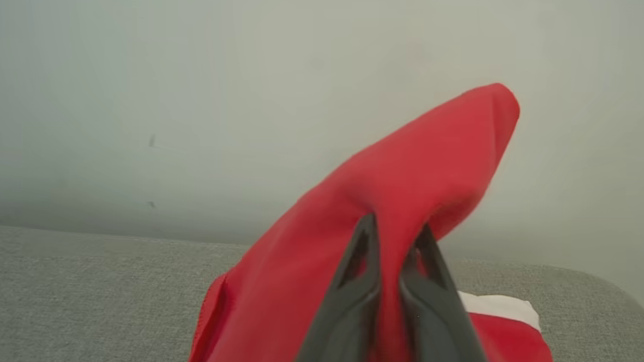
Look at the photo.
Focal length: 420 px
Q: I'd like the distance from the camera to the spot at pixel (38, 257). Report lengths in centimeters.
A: 28.4 cm.
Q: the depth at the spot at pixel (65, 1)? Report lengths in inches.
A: 13.6 in.
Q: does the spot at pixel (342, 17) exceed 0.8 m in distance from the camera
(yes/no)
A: No.
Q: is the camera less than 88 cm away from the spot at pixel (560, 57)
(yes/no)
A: Yes.
